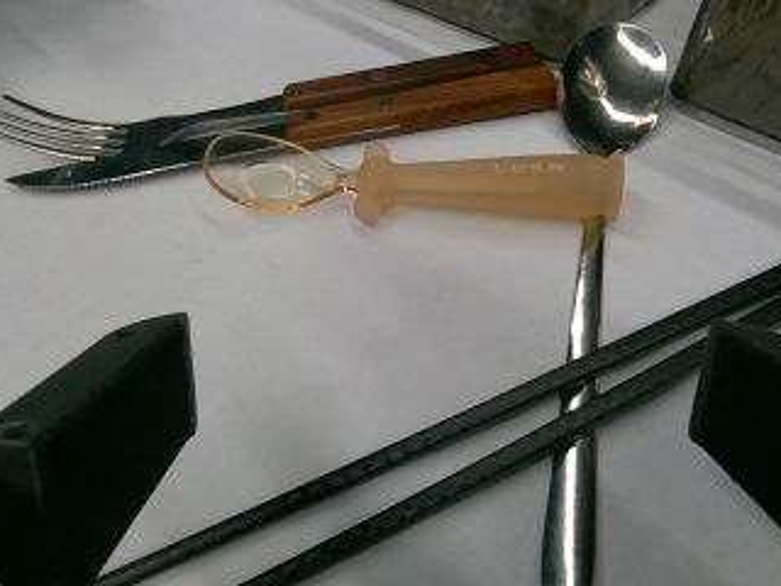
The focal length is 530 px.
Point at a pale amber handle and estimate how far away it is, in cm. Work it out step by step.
Position in the image: (550, 186)
Edges: (357, 184), (621, 184)
Size in the image = 621 − 357 = 264 px
True size ≈ 7.7 cm
Distance from the camera = focal length × true size ÷ size in the image = 530 × 7.7 ÷ 264 = 15.5 cm
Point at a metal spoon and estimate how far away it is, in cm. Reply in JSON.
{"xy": [616, 67], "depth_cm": 17.5}
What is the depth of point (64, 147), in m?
0.207
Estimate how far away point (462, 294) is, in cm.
14.9
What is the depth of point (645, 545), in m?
0.108
